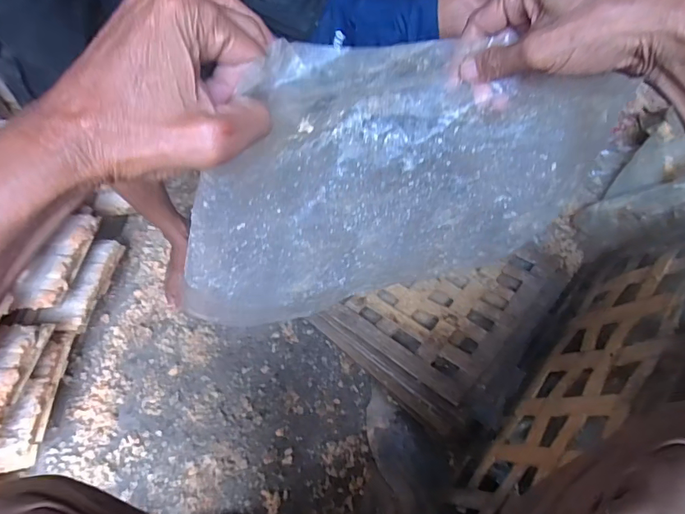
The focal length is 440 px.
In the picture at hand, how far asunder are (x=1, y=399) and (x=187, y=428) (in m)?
0.282

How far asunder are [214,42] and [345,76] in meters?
0.092

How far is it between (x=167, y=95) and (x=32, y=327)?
29.20 inches

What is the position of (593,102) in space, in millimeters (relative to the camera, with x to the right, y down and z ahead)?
(217, -133, 383)

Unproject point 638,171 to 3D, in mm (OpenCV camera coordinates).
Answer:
(621, -180, 928)

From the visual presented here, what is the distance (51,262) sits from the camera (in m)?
0.812

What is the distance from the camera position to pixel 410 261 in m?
0.508

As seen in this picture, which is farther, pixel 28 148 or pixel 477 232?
pixel 477 232

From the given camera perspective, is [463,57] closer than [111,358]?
Yes

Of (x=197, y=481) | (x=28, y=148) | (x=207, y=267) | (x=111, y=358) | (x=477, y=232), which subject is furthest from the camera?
(x=111, y=358)

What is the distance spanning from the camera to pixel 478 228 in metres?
0.483

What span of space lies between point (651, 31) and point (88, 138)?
1.018ft

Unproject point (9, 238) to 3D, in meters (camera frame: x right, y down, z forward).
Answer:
(-0.149, -0.008, 0.198)

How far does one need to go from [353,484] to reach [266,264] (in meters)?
0.480

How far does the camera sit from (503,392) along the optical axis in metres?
0.681

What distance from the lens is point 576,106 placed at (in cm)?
37.9

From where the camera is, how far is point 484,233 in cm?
49.2

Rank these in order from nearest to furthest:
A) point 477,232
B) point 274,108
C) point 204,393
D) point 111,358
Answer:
point 274,108 → point 477,232 → point 204,393 → point 111,358

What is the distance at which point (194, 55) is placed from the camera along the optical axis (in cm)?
21.3

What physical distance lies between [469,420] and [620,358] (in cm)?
22.2

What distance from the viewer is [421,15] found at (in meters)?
0.729

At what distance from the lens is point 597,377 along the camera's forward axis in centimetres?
57.7

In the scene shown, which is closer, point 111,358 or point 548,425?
point 548,425
